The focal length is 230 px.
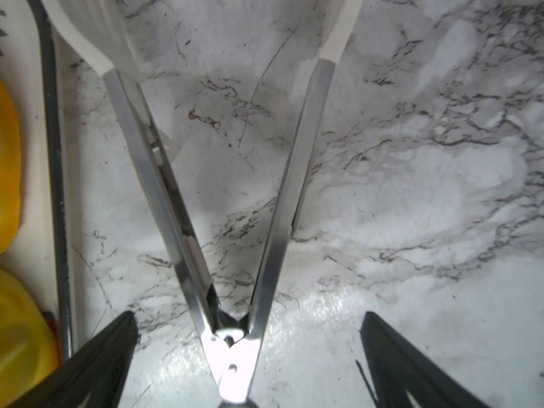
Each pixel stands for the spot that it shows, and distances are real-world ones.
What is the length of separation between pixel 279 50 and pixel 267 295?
0.119 meters

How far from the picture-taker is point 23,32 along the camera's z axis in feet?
0.350

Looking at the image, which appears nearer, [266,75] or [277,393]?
[266,75]

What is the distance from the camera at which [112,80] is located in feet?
0.275

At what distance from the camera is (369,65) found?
129mm

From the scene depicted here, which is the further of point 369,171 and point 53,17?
point 369,171

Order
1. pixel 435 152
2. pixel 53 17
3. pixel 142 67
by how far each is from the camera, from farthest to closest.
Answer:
1. pixel 435 152
2. pixel 142 67
3. pixel 53 17

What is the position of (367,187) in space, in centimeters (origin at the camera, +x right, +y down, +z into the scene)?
(5.4, -0.9, 13.8)

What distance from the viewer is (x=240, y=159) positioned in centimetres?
13.0

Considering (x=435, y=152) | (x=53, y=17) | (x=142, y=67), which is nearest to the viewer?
(x=53, y=17)

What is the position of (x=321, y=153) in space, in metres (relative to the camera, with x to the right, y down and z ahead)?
(0.028, -0.028, 0.134)

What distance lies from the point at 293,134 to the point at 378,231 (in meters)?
0.074

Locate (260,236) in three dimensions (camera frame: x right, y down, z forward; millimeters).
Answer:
(-8, 18, 137)

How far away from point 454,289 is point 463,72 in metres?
0.118

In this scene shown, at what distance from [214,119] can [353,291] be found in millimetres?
127

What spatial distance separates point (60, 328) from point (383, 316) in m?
0.189

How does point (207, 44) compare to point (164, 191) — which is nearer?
point (164, 191)

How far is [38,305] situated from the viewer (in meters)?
0.128

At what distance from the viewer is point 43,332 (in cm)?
12.2

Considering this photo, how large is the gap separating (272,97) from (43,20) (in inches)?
4.61

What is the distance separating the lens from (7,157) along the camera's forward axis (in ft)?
0.338

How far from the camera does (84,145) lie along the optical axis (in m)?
0.121

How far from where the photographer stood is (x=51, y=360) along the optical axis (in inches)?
4.79
